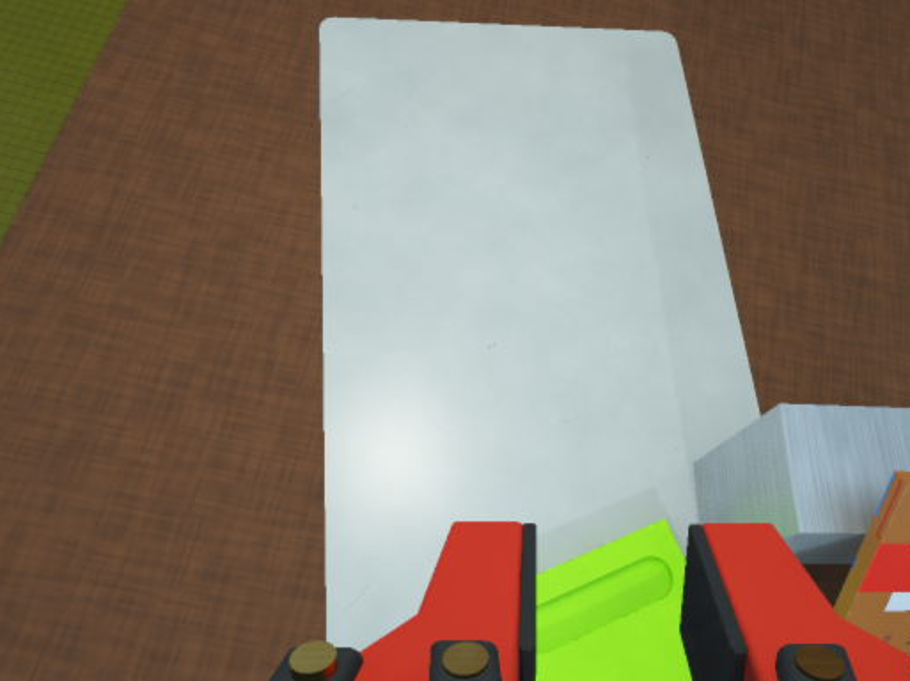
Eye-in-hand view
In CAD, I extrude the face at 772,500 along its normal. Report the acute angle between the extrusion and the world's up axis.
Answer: 90°
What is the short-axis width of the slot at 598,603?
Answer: 2 cm
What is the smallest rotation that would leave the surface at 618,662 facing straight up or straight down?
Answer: 0°
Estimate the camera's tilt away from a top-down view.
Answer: 24°
